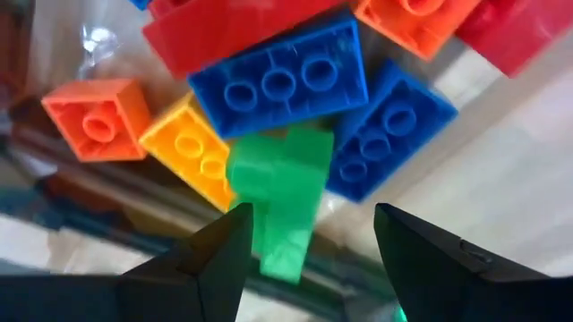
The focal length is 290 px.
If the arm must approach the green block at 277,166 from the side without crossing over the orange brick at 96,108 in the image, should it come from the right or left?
Right.
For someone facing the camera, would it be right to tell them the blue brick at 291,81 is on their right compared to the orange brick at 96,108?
No.
